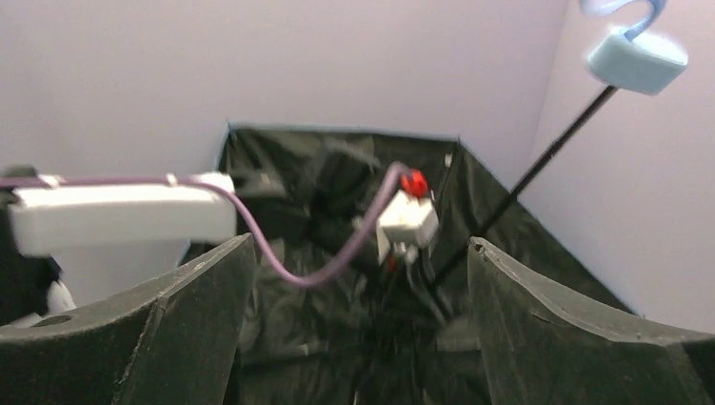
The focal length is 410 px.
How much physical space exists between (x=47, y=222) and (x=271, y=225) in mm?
189

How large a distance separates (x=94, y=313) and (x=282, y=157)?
0.66 metres

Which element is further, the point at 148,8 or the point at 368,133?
the point at 368,133

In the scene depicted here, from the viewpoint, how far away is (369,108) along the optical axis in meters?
0.75

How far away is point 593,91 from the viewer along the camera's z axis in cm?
71.7

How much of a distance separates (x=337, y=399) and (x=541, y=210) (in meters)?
0.58

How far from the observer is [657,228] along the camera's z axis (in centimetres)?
61.5

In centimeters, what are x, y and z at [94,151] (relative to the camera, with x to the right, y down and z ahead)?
(-41.3, -8.1, 66.1)

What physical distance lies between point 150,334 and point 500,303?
8.2cm

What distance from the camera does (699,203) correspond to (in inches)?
21.77

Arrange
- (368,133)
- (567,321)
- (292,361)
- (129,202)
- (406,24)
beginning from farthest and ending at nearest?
(368,133) → (406,24) → (292,361) → (129,202) → (567,321)

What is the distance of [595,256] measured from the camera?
0.73 metres

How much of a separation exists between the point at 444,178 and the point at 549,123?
0.815 ft

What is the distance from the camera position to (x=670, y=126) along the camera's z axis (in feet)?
1.92

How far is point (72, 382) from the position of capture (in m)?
0.06

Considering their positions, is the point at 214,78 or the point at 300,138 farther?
the point at 300,138

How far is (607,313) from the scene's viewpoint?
0.260 ft

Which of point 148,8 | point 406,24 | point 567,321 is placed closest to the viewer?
point 567,321

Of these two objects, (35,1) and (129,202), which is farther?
(35,1)

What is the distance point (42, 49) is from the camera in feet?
1.93

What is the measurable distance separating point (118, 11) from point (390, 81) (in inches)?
16.92

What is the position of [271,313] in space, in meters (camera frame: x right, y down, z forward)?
(-0.122, 0.157, 0.597)

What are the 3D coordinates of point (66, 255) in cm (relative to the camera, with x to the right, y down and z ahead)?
(-49.5, 9.0, 72.0)
